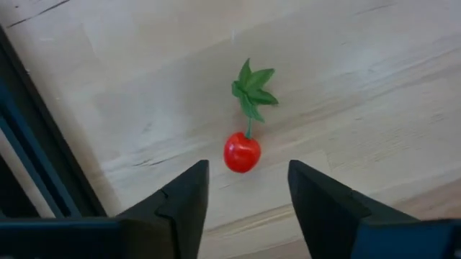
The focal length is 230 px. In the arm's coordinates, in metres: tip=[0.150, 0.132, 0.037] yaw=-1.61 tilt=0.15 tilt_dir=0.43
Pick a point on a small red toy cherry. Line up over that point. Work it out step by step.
Small red toy cherry: at (241, 152)
Going straight down, the gripper lands at: (252, 148)
Offset right in the picture ≈ -0.007 m
Offset up in the picture ≈ -0.002 m
Picture right, in the arm's axes = (cos(yaw), sin(yaw)) = (cos(-1.61), sin(-1.61)) = (-0.039, -0.999)
Picture up, in the arm's axes = (-sin(yaw), cos(yaw)) = (0.999, -0.039)
Move = offset right × picture right + offset up × picture up = -0.007 × (-0.039, -0.999) + (-0.002) × (0.999, -0.039) = (-0.002, 0.007) m
Goal = tip + move = (0.150, 0.132) + (-0.002, 0.007) = (0.148, 0.139) m
Length of the move = √((-0.002)² + 0.007²) = 0.007 m
Lined up to begin with (within 0.02 m)? 0.007 < 0.02, so yes
